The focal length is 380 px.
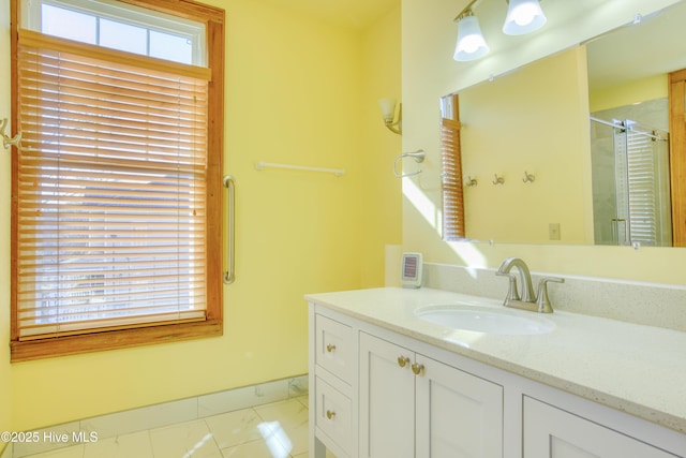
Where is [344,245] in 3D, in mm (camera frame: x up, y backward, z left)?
(-111, -2598, -11)

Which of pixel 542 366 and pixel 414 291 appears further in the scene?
pixel 414 291

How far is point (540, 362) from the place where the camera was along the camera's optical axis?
0.77 meters

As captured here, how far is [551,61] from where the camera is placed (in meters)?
1.33

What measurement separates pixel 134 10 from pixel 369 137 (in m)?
1.51

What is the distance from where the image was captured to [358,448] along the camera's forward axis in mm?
1271

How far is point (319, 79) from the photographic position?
8.24ft

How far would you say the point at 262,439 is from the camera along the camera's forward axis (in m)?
1.90

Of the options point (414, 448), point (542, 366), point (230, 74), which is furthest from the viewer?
point (230, 74)

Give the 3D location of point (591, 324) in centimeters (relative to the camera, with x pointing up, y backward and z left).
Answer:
(-27, -107, -70)

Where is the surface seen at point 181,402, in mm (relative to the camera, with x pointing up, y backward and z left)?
(-948, -2055, 881)

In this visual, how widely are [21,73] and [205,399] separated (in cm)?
185

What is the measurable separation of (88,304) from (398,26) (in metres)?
2.31

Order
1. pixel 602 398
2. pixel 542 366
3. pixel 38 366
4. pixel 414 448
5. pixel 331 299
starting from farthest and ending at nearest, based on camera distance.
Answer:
pixel 38 366, pixel 331 299, pixel 414 448, pixel 542 366, pixel 602 398

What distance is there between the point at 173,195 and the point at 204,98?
0.59m

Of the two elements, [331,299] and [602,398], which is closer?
[602,398]

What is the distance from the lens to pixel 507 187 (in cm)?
149

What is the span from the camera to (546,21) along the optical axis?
4.37ft

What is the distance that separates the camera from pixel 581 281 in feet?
3.94

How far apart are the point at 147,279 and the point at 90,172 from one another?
0.60 metres

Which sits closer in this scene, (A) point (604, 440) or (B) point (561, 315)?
(A) point (604, 440)

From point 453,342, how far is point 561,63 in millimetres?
1053

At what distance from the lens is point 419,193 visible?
189 centimetres
